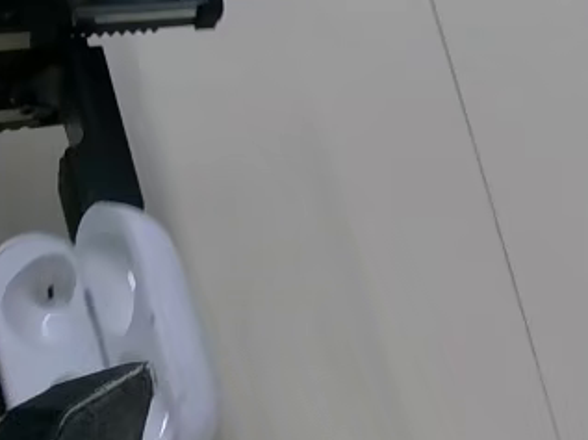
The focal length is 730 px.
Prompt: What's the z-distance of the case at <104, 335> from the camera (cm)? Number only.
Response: 12.9

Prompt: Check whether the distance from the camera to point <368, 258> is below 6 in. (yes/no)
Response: no

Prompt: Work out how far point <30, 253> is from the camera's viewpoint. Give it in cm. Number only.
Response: 13.3

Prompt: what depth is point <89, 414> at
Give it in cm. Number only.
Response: 8.0

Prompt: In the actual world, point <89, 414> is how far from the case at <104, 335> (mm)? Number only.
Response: 51

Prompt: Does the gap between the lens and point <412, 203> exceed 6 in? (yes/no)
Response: yes

